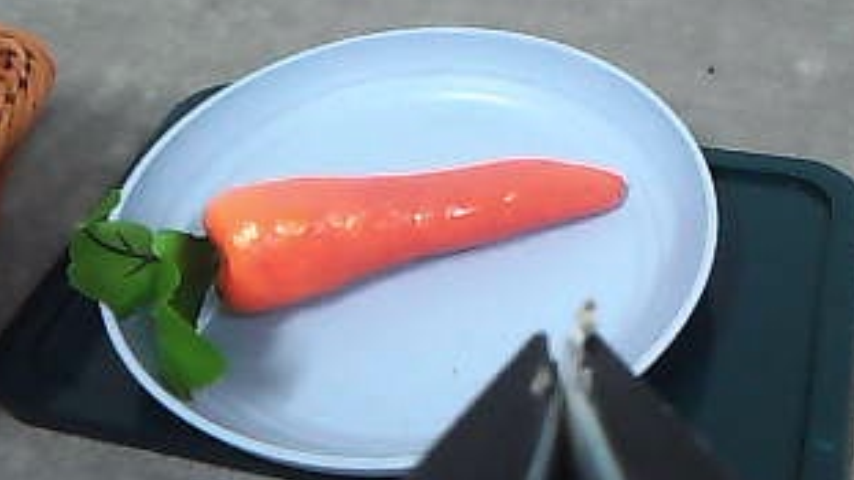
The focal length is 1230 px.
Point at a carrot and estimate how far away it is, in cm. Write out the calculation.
Location: (295, 240)
Opposite edges: (222, 254), (617, 175)
Apparent size = sqrt((617 - 222)^2 + (254 - 175)^2) = 403 px
Real size ≈ 13.4 cm
Distance from the camera = focal length * real size / apparent size = 1230 * 13.4 / 403 = 40.9 cm
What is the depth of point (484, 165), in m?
0.415
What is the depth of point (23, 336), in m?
0.404
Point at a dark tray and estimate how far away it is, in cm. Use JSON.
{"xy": [756, 371], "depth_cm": 38.5}
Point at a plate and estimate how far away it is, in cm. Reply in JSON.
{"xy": [350, 379], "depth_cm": 38.3}
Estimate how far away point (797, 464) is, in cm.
35.8
